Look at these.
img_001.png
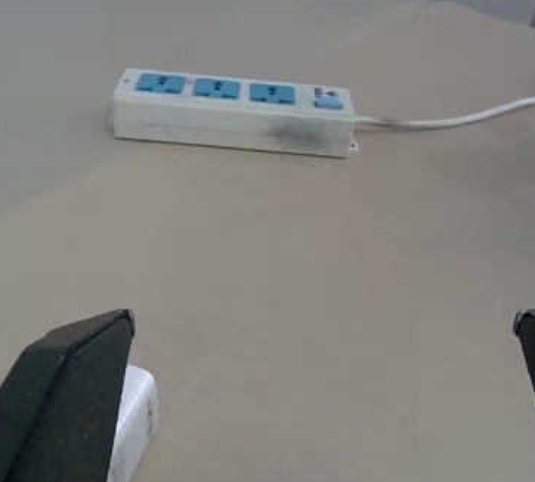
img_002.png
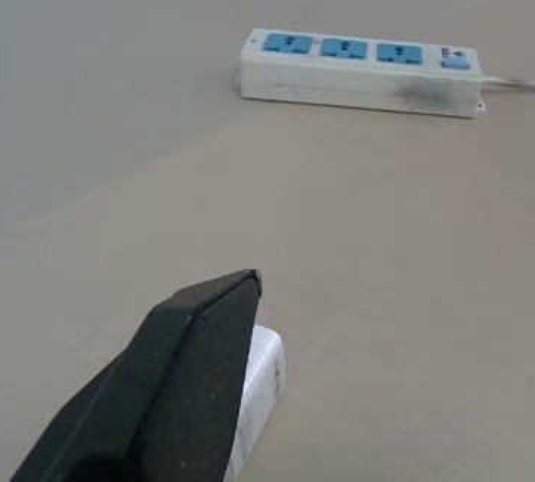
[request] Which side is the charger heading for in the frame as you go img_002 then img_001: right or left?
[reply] left
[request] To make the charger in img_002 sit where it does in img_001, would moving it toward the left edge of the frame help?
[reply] yes
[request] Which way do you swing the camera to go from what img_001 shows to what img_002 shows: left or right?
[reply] left
